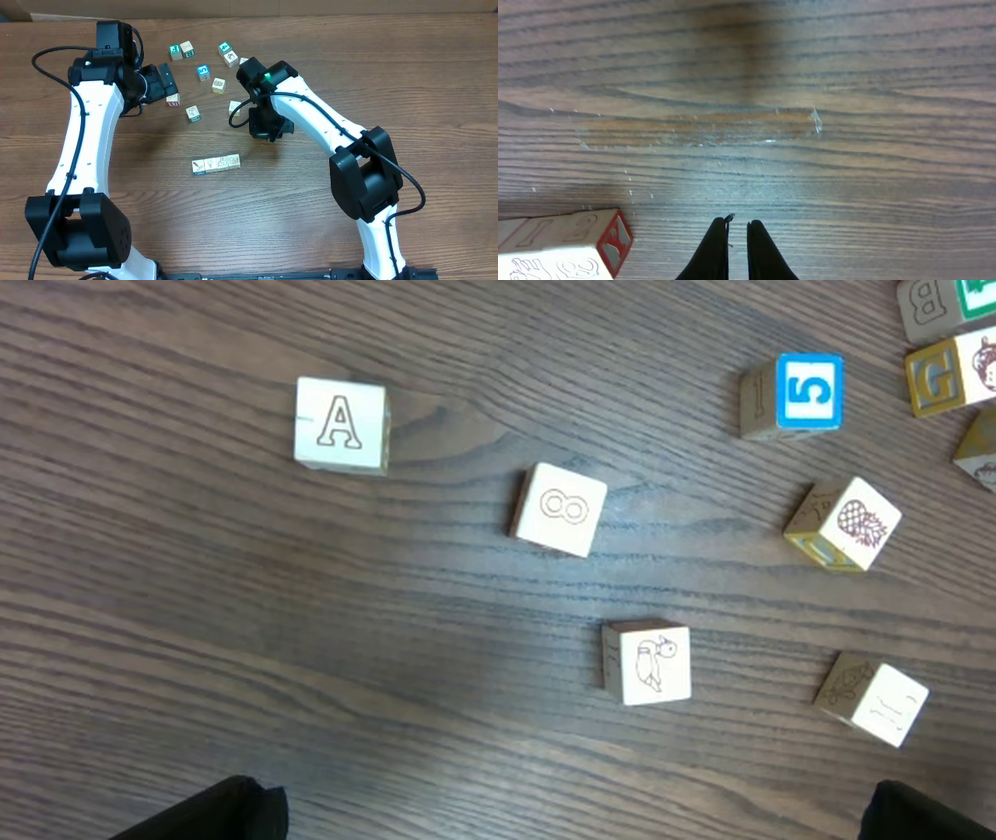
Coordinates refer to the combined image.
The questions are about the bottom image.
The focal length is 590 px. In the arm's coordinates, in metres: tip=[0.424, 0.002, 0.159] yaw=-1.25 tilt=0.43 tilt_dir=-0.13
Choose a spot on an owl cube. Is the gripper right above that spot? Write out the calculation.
Owl cube: at (647, 662)
Where the gripper would land: (477, 655)
Gap right in the image ≈ 0.067 m
Gap up in the image ≈ 0.001 m
Image right, in the arm's axes = (cos(yaw), sin(yaw)) = (cos(-1.25), sin(-1.25)) = (0.315, -0.949)
Image up, in the arm's axes = (-sin(yaw), cos(yaw)) = (0.949, 0.315)
Move = gap right * image right + gap up * image up = 0.067 * (0.315, -0.949) + 0.001 * (0.949, 0.315) = (0.022, -0.063) m
Target = tip + move = (0.424, 0.002) + (0.022, -0.063) = (0.446, -0.061) m
Distance to move = sqrt(0.022^2 + (-0.063)^2) = 0.067 m
Lined up (within 0.02 m)? 0.067 >= 0.02, so no
